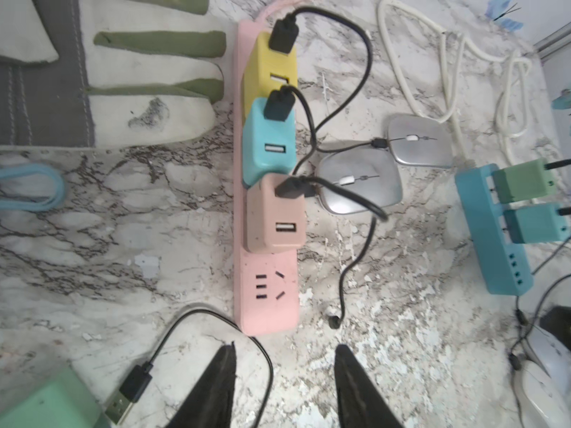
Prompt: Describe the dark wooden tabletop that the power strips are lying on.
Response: It's not dark wood; it's a pale marble pattern.

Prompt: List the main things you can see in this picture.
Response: There are two power strips with plug-in adapters, black and white cables, computer mouse-like grey devices, a work glove, a light blue loop and a green block on a marbled surface.

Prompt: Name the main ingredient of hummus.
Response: Chickpeas.

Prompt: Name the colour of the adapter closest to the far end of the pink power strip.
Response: Yellow.

Prompt: Estimate how far from the lens the spot at pixel (478, 229) is. In centimetres, please. Digits only.
Response: 32

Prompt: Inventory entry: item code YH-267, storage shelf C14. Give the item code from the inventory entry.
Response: YH-267

